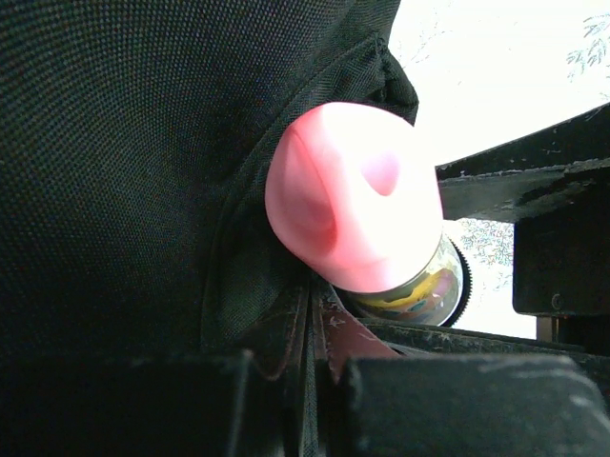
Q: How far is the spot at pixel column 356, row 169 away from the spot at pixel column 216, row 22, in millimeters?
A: 53 mm
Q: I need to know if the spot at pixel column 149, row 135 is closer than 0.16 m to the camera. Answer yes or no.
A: yes
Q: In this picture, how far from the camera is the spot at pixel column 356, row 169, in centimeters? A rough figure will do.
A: 9 cm
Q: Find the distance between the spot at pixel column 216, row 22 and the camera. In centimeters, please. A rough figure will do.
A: 10 cm
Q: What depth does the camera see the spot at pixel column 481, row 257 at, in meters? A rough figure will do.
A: 0.34 m
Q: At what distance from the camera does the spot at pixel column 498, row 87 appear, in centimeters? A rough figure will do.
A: 35 cm
